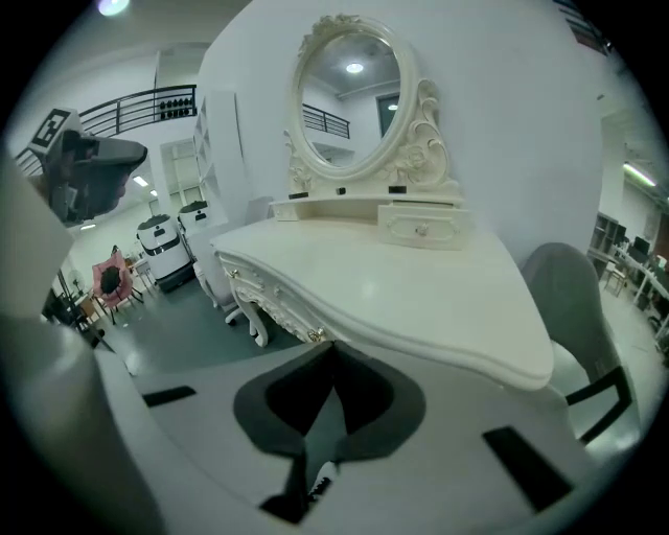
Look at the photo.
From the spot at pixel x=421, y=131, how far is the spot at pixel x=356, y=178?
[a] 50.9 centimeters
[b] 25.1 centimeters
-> b
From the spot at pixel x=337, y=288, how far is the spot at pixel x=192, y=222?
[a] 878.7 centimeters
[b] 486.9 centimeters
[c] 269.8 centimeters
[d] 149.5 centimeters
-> c
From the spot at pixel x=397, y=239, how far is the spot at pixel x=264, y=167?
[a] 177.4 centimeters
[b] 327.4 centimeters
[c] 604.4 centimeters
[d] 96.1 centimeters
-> d
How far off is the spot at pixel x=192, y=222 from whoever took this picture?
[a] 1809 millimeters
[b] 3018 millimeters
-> a
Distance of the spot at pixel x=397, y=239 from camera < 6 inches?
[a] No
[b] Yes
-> a
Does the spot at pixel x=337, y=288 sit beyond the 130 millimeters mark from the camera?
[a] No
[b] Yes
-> b
